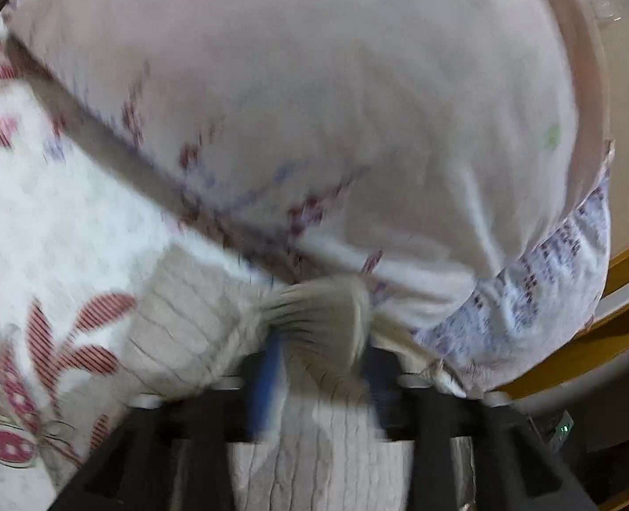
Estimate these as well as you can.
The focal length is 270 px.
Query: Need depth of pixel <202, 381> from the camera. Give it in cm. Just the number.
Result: 10.8
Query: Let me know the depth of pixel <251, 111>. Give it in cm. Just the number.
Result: 9.6
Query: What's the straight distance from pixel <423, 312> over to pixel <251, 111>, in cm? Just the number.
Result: 20.0
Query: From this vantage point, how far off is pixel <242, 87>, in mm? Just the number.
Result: 88
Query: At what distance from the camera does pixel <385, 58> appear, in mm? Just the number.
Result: 81
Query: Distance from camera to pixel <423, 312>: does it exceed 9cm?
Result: Yep
